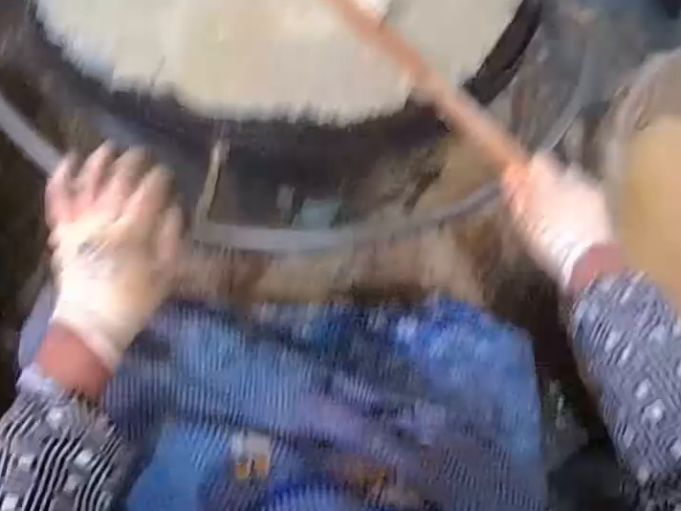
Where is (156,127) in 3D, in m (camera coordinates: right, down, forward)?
(-0.173, -0.119, 0.522)

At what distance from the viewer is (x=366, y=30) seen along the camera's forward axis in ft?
1.790

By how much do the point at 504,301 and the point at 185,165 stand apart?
72.6 centimetres

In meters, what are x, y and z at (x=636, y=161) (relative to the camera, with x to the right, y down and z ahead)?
(0.527, -0.161, 0.941)

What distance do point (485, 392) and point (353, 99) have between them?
33.3cm

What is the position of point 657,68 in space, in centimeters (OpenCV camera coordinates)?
(47.6, -27.5, 75.4)

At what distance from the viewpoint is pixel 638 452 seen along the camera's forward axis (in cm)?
36.3

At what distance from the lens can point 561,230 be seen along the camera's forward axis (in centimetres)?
48.1

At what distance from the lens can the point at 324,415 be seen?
542mm

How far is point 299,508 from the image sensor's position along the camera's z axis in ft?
1.488

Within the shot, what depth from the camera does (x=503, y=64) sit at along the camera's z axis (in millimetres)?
590

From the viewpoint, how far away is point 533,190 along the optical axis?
1.655 feet

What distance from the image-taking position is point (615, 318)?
1.363 ft

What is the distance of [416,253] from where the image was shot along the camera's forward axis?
107.9 centimetres
